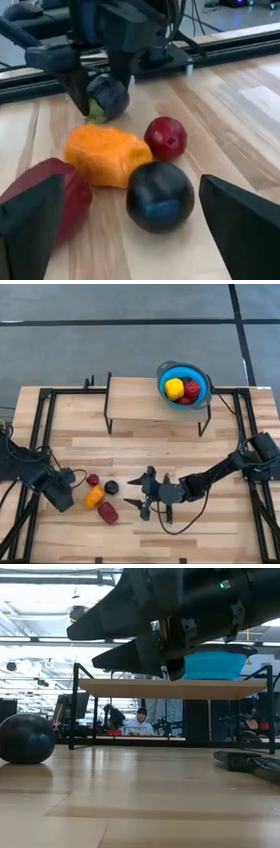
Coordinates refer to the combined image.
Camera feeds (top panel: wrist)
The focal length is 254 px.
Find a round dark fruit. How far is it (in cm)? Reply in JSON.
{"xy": [162, 196], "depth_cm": 18.6}
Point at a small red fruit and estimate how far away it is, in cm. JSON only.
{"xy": [166, 138], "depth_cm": 25.9}
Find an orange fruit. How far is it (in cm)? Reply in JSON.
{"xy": [107, 156], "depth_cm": 22.6}
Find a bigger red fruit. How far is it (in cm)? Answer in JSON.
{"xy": [76, 201], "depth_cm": 19.8}
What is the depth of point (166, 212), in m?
0.183
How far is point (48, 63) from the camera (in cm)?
25.5
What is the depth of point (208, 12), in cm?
386.5
